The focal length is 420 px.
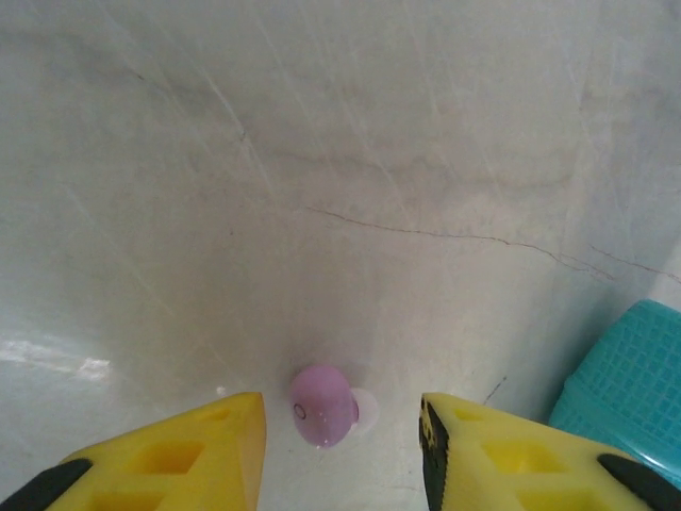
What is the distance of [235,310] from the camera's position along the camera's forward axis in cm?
9.8

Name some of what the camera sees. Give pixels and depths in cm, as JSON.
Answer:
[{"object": "pale worktop", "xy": [319, 161], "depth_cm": 9.4}, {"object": "teal pen", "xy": [627, 361], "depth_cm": 12.5}]

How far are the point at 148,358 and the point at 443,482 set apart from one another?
0.222ft

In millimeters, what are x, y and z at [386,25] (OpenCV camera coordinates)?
(11, -50, 89)

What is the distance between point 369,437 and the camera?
0.13 m

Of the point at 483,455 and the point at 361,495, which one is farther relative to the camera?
the point at 361,495

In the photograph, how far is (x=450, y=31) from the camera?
0.10m

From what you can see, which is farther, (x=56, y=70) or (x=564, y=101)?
(x=564, y=101)

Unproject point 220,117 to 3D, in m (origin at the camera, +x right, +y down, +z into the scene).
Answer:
(-0.023, -0.028, 0.084)

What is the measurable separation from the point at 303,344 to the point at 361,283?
0.071 feet

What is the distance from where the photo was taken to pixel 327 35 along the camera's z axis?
0.09 metres

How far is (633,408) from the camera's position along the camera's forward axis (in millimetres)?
120

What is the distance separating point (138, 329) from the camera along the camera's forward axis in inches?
3.62

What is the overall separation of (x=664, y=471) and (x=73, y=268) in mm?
157

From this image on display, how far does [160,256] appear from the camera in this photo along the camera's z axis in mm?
89

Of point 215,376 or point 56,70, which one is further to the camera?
point 215,376

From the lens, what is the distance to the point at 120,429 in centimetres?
9.8
